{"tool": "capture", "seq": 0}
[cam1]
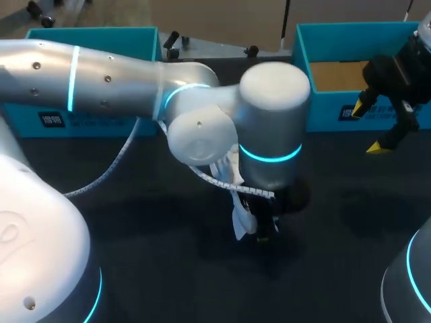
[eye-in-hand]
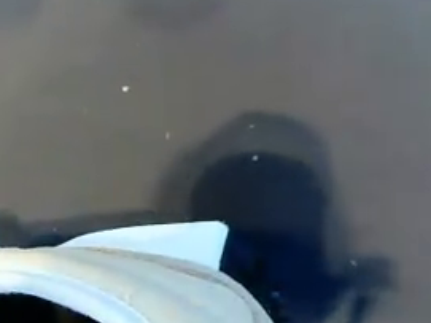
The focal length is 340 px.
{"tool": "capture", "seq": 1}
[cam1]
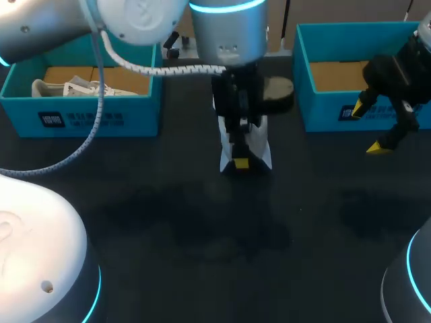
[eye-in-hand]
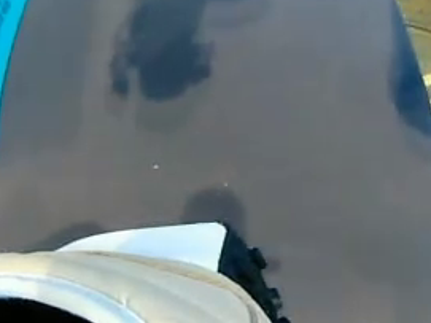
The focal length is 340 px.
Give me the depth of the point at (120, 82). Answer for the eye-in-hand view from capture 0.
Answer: Depth: 0.195 meters.
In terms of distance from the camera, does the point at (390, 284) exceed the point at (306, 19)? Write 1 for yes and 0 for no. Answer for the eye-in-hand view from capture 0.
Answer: 0
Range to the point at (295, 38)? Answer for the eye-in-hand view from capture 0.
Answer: 0.187 meters or so.
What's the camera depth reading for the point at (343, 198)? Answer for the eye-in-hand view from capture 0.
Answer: It's about 0.169 meters away.
